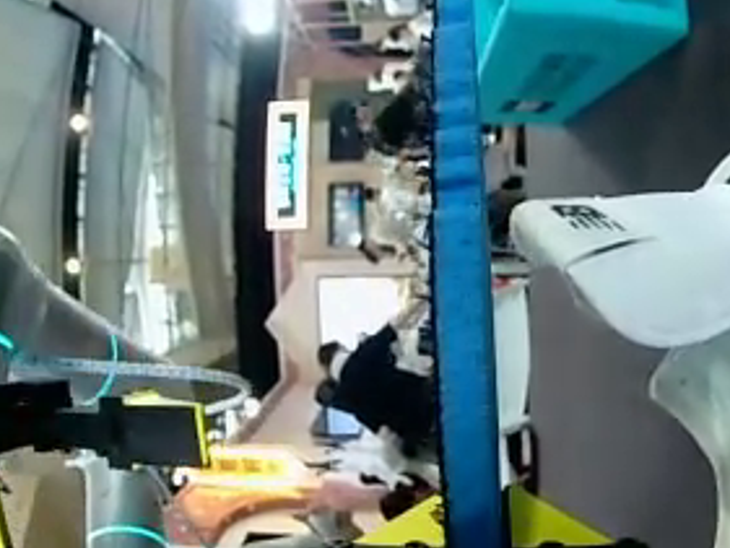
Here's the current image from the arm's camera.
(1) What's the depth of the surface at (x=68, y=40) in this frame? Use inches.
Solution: 208.3 in
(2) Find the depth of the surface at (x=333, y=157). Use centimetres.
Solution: 600.4 cm
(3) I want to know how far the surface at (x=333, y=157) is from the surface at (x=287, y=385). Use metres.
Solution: 2.763 m
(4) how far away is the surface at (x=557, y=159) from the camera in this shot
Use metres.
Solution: 0.709 m
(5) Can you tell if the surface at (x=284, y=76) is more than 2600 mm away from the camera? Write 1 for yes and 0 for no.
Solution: 1
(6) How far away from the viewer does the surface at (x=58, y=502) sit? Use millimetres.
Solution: 4434 mm
